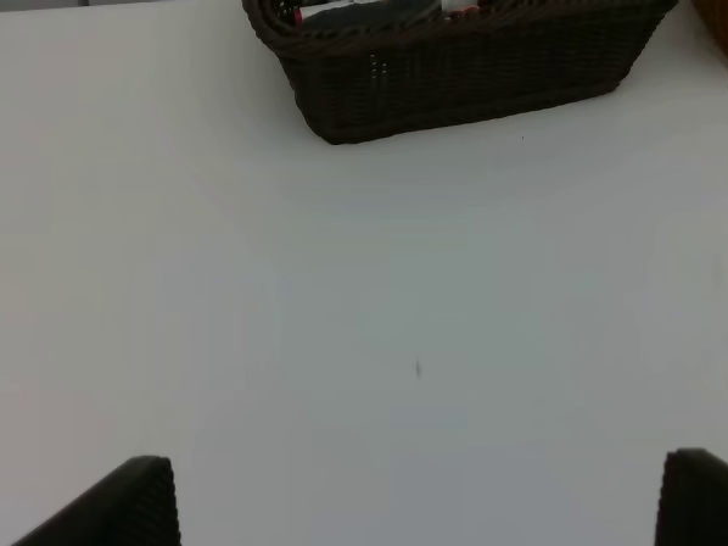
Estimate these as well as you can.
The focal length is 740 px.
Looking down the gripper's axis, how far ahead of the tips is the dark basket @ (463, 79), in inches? Around 15.7 inches to go.
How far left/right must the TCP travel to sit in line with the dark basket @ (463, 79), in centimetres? 4.3 centimetres right, more or less.
